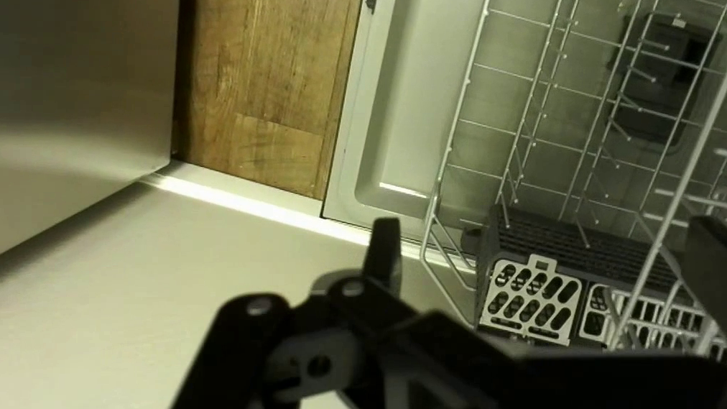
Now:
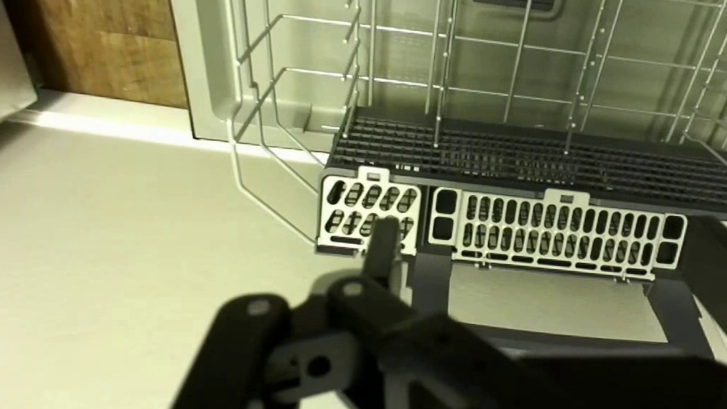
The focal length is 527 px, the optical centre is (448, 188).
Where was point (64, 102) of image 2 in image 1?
[183, 170]
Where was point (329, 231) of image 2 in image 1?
[491, 311]
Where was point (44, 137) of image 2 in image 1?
[164, 200]
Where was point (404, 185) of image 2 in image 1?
[567, 277]
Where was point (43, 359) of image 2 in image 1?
hidden
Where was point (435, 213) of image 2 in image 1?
[589, 308]
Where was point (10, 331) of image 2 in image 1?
[152, 371]
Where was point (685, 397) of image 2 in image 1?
on the gripper
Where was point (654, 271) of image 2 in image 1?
out of view
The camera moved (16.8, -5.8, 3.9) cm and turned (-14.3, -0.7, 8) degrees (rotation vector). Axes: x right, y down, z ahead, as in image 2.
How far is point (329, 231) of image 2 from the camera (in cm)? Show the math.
Same point in image 1: (491, 311)
Lens distortion: small
Without the rotation = (491, 311) rotated by (14.3, 0.7, -8) degrees = (504, 170)
Parallax in x = 504 - 329 = 175 px
Pixels from centre = 504 - 448 = 56 px
Depth = (focal length · move right - pixels from centre · move ahead) / parallax = (527 · 16.8 - 56 · 3.9) / 175 = (8853.6 - 218.4) / 175 = 8635.2 / 175 = 49.3 cm
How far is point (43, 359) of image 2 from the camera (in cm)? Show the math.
Same point in image 1: hidden, so can't triangulate
Depth by eye ≈ 51.1 cm
